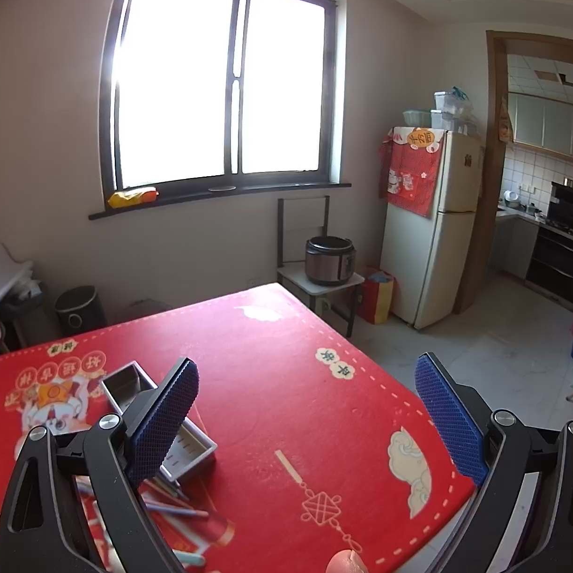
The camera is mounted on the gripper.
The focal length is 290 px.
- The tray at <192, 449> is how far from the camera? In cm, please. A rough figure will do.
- 40 cm
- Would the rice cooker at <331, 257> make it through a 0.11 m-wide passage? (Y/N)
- N
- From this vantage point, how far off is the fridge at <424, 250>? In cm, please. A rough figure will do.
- 174 cm
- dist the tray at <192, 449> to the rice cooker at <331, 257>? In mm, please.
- 1211 mm
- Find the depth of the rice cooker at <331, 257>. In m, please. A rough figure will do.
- 1.49 m
